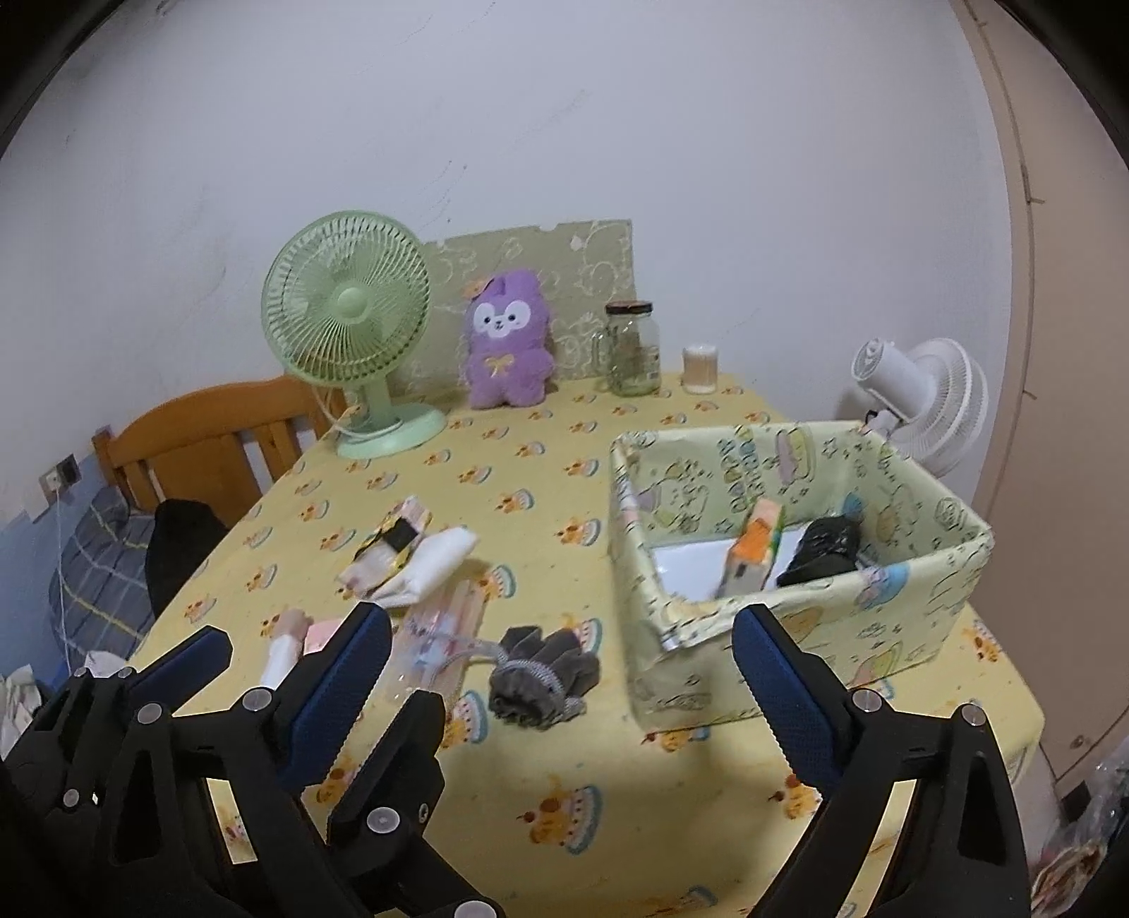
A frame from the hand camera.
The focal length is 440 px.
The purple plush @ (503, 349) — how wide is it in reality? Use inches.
4.9 inches.

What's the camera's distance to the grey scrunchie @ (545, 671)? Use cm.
19.7 centimetres.

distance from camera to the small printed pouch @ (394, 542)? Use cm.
26.6 centimetres.

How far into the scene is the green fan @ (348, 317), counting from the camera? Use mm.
419 millimetres.

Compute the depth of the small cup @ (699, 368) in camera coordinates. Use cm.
61.9 centimetres.

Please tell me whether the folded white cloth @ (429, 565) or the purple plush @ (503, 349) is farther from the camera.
The purple plush.

